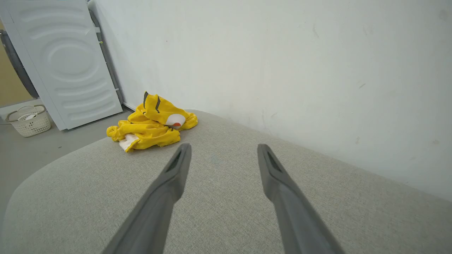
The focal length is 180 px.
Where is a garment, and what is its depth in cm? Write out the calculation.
Pixel: (153, 125)
Edge pixels: (125, 151), (174, 105)
Span in pixels = √((174 - 125)² + (151 - 105)²) = 67 px
True span ≈ 14.2 cm
Distance = focal length × true span / span in pixels = 180 × 14.2 / 67 = 38.1 cm
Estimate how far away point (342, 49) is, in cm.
35.6
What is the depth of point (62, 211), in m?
0.26
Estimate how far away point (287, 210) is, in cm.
6.7
